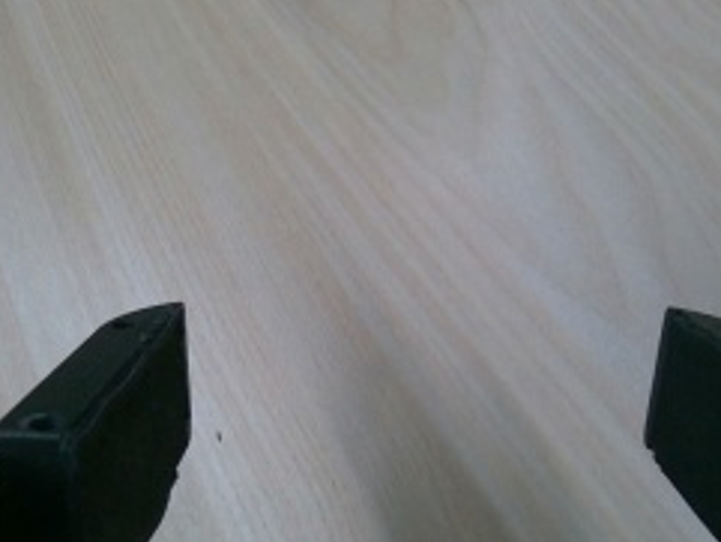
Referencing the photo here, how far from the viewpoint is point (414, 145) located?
0.574ft

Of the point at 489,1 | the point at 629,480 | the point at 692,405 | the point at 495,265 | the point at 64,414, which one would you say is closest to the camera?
the point at 64,414

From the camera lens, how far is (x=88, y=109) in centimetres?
19.9

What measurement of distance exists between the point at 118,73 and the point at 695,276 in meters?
0.173

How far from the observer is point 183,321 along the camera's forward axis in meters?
0.094

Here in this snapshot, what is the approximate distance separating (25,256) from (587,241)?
15.1cm

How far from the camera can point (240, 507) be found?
0.146 meters

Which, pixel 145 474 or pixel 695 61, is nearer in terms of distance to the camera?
pixel 145 474

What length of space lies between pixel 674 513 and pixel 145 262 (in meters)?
0.140

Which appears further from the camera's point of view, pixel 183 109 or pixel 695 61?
pixel 183 109

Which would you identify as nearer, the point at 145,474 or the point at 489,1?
the point at 145,474

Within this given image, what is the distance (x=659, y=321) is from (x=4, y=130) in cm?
19.4

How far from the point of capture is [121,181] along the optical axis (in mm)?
187

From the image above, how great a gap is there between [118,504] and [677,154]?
15.0 cm

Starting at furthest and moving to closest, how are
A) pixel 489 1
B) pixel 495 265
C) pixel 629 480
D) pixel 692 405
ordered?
pixel 489 1 > pixel 495 265 > pixel 629 480 > pixel 692 405

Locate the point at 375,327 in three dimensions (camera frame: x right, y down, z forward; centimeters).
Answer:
(0.4, 1.4, 15.7)

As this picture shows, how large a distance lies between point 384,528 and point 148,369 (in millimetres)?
79

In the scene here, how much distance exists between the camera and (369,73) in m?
0.186

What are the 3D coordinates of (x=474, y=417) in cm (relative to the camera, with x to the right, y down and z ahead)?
(2.6, 3.3, 14.5)

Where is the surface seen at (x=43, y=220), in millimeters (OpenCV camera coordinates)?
(-91, -15, 186)

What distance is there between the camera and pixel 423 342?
0.154 m

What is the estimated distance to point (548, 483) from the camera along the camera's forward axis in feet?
0.452

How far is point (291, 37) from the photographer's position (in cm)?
19.6
